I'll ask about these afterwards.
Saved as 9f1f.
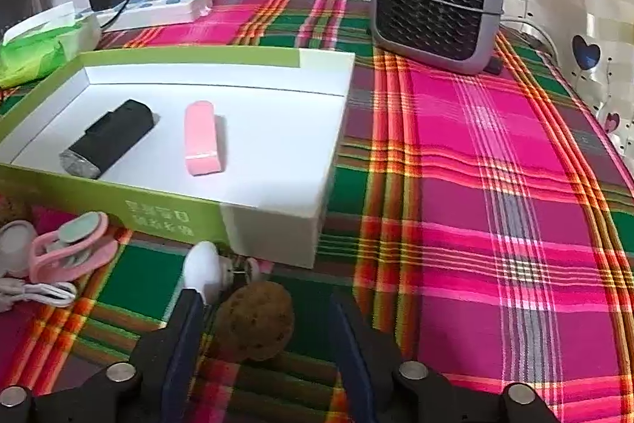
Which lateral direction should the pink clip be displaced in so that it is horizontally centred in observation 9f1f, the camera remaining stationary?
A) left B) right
B

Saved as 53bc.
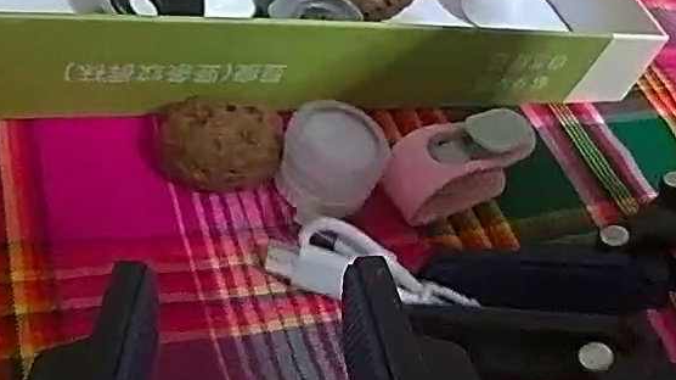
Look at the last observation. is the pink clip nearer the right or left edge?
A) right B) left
A

